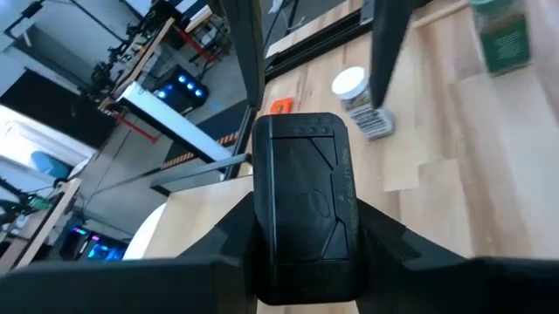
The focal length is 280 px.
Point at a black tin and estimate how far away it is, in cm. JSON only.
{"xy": [300, 205], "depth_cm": 8.0}
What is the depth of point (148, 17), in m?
3.33
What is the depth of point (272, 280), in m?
0.07
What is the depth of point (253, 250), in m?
0.07
